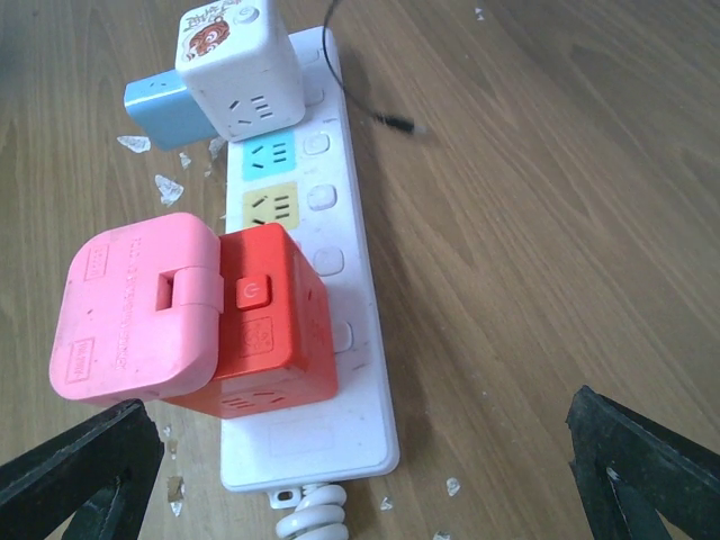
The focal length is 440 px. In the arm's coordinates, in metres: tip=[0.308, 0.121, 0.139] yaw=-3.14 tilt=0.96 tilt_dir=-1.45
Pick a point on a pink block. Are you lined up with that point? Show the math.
Pink block: pixel (141, 308)
Where the gripper would land if lowered straight down: (409, 466)
Offset right in the image: about -0.080 m
Offset up in the image: about 0.042 m
Image right, in the arm's axes = (cos(yaw), sin(yaw)) = (cos(-3.14), sin(-3.14)) = (-1.000, -0.002)
Image up, in the arm's axes = (-sin(yaw), cos(yaw)) = (0.002, -1.000)
Move = offset right * image right + offset up * image up = -0.080 * (-1.000, -0.002) + 0.042 * (0.002, -1.000) = (0.080, -0.042) m
Goal = tip + move = (0.308, 0.121) + (0.080, -0.042) = (0.388, 0.079) m
Distance to move = sqrt(0.080^2 + (-0.042)^2) = 0.090 m
Lined up (within 0.02 m)? 0.090 >= 0.02, so no
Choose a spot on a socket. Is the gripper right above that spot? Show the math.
Socket: pixel (268, 205)
Where the gripper would land if lowered straight down: (409, 466)
Offset right in the image: about -0.071 m
Offset up in the image: about 0.137 m
Image right, in the arm's axes = (cos(yaw), sin(yaw)) = (cos(-3.14), sin(-3.14)) = (-1.000, -0.002)
Image up, in the arm's axes = (-sin(yaw), cos(yaw)) = (0.002, -1.000)
Move = offset right * image right + offset up * image up = -0.071 * (-1.000, -0.002) + 0.137 * (0.002, -1.000) = (0.071, -0.137) m
Goal = tip + move = (0.308, 0.121) + (0.071, -0.137) = (0.379, -0.016) m
Distance to move = sqrt(0.071^2 + (-0.137)^2) = 0.154 m
Lined up (within 0.02 m)? 0.154 >= 0.02, so no
